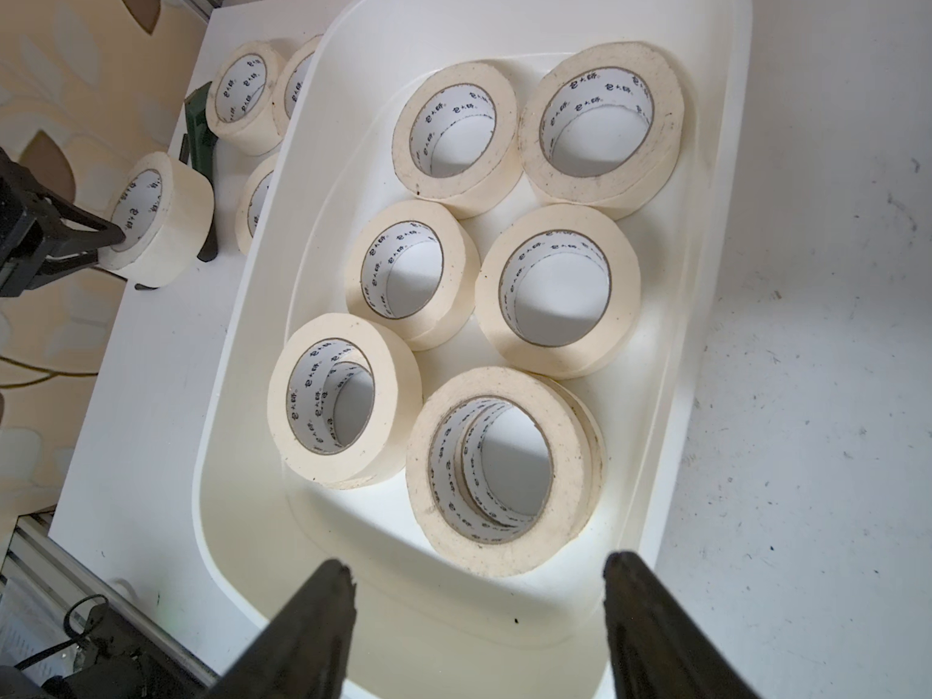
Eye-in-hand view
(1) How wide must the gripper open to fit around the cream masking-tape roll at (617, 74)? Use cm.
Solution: ~11.7cm
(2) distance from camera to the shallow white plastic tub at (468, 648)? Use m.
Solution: ~0.293m
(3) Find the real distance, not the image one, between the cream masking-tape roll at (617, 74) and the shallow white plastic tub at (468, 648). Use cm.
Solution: ~40.2cm
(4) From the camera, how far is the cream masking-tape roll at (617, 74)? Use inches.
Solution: ~11.7in
